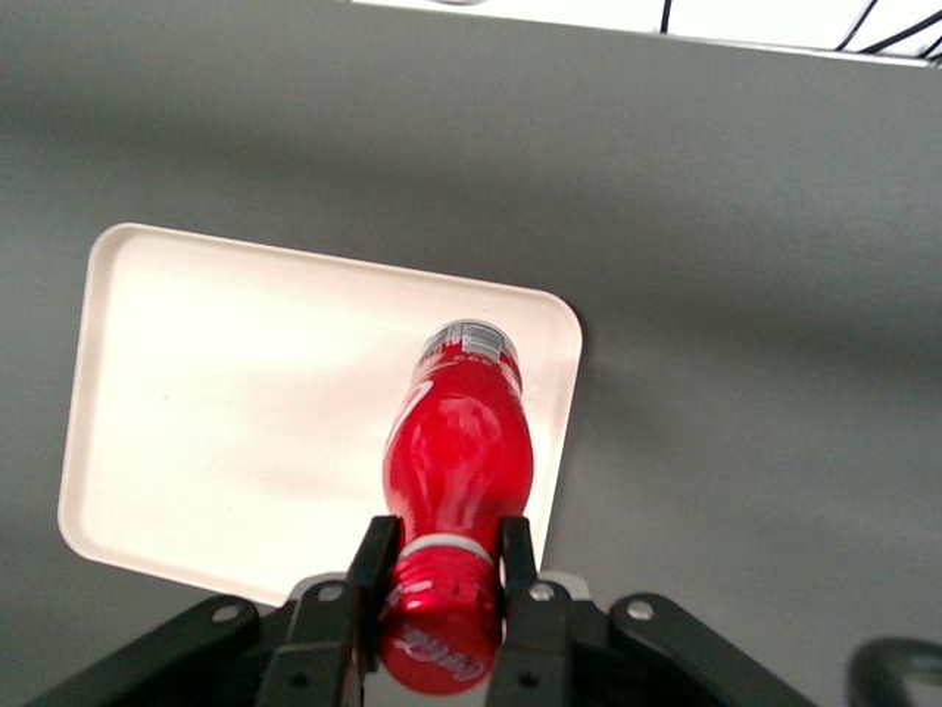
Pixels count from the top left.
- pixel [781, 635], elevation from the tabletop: 0.0 inches
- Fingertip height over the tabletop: 10.4 inches
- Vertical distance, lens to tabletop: 16.3 inches
